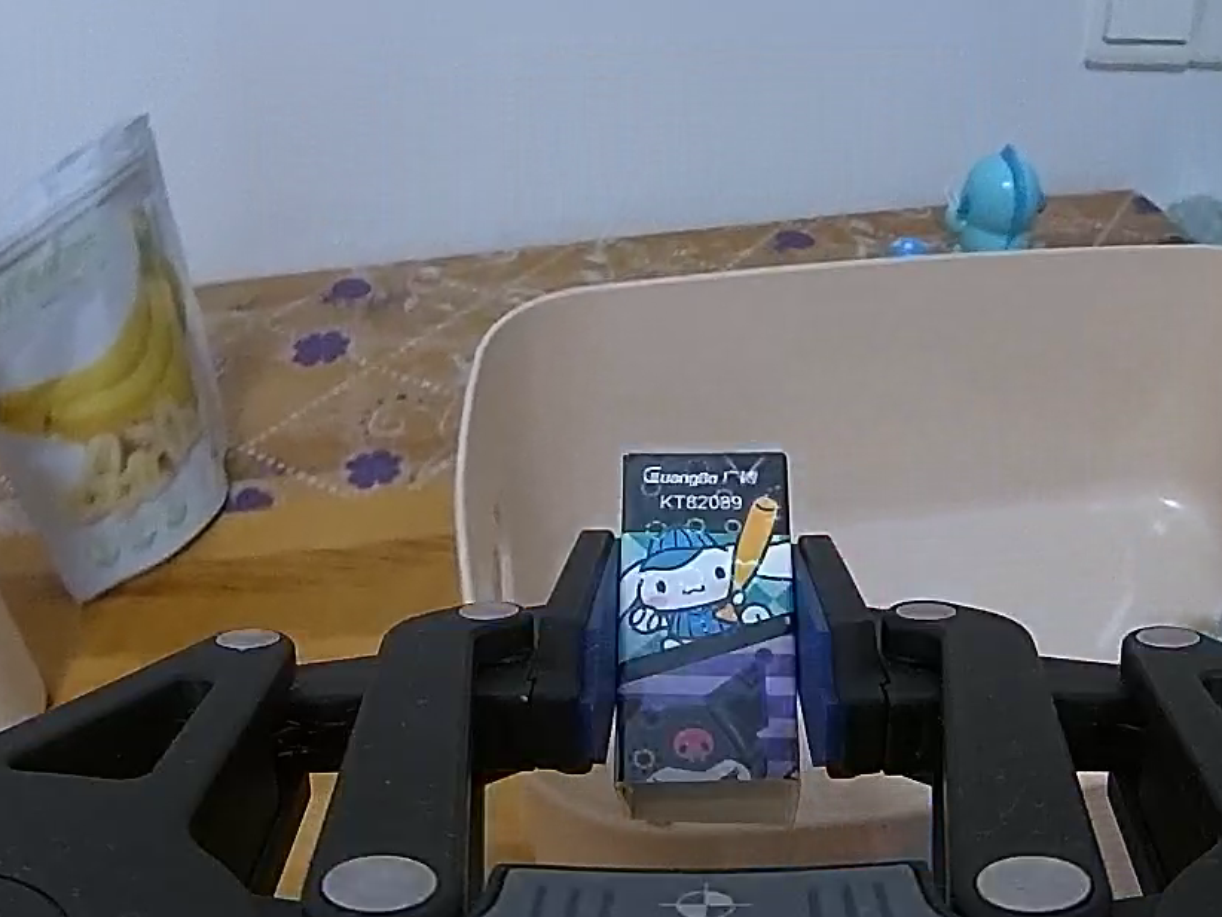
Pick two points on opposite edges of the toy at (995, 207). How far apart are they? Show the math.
Physical size: about 5.8 cm
Edge pixels: (953, 238), (1038, 178)
Size in the image = sqrt((1038 - 953)^2 + (238 - 178)^2) = 104 px
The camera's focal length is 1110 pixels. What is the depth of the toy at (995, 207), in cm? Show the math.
Depth = focal length * physical size / size in the image = 1110 * 5.8 / 104 = 61.9 cm
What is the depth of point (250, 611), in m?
0.38
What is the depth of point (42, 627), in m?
0.36
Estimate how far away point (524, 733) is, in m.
0.10
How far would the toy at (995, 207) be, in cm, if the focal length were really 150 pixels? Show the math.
Depth = focal length * physical size / size in the image = 150 * 5.8 / 104 = 8.4 cm
